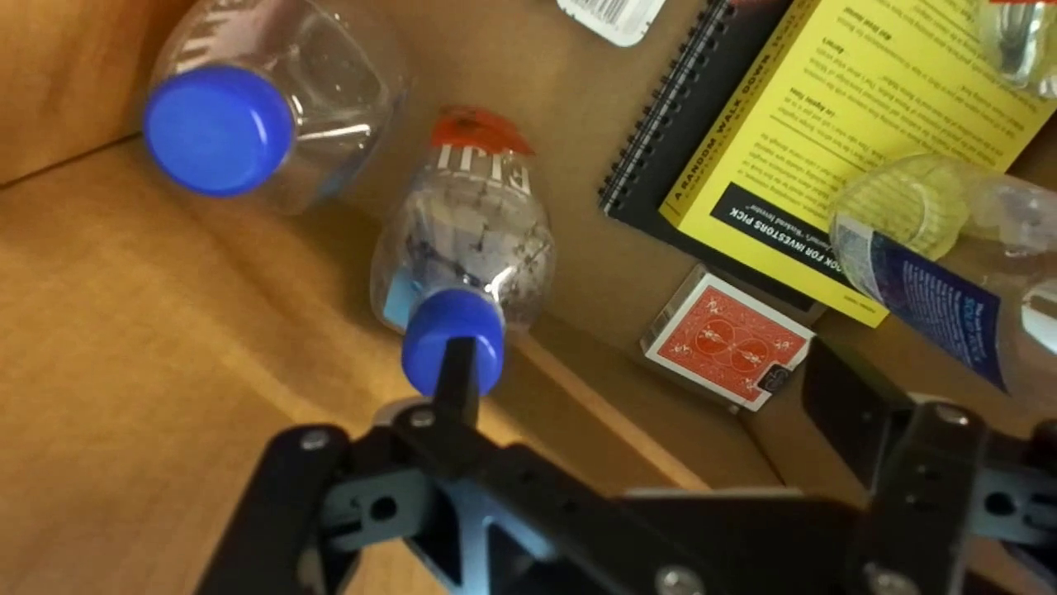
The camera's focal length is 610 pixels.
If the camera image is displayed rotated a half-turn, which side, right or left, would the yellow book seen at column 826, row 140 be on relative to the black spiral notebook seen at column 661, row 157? left
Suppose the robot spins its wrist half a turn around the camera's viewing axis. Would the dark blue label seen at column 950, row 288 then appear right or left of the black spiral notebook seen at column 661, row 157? left
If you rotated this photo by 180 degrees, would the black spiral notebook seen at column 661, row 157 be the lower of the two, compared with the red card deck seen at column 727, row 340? yes
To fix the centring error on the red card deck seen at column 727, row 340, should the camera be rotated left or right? right
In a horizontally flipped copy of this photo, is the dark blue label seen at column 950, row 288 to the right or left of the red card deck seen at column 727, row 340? left
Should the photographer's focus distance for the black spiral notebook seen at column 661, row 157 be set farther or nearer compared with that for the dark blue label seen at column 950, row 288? farther
